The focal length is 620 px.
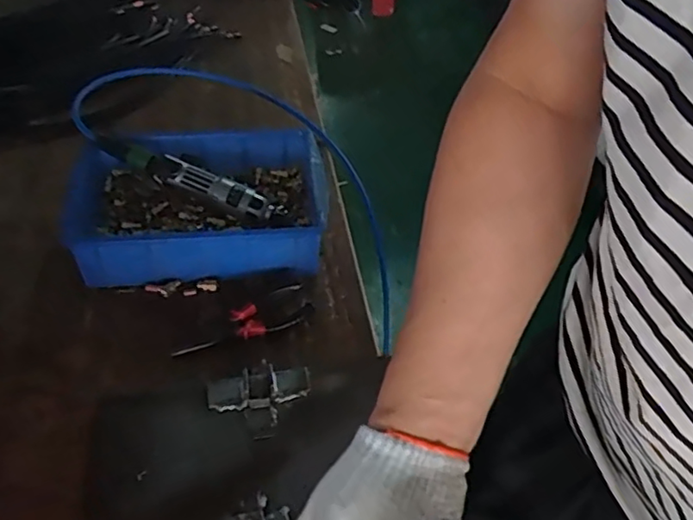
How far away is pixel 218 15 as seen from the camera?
120.0cm

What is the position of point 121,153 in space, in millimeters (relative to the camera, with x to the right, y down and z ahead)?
(-277, -131, 770)

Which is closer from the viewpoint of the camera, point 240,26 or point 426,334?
point 426,334

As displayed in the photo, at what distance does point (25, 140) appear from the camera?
34.48 inches

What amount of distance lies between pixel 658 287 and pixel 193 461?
0.449m

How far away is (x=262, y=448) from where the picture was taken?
582 millimetres

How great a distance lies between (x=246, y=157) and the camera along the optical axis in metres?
0.831

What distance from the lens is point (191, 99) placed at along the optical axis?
3.291 feet

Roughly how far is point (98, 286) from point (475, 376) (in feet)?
1.647

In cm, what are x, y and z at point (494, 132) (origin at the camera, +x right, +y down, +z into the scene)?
(8.8, -7.7, 37.3)

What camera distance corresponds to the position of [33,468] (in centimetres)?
55.9

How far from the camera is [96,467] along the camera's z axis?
552 millimetres

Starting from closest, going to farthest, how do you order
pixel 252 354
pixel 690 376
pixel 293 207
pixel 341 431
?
1. pixel 690 376
2. pixel 341 431
3. pixel 252 354
4. pixel 293 207

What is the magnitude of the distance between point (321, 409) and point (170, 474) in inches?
5.88

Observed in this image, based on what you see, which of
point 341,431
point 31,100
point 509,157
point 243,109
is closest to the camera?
point 509,157

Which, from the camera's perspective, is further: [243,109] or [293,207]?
[243,109]

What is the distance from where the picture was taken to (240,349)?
2.209 ft

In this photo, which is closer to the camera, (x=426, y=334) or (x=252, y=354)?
(x=426, y=334)

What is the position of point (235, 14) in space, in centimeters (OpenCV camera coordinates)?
(-21.6, -48.1, 121.9)

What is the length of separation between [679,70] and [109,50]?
1010 millimetres

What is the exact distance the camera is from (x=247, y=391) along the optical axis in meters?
0.614

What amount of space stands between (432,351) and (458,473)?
0.241 ft

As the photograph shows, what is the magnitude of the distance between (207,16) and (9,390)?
0.828 metres
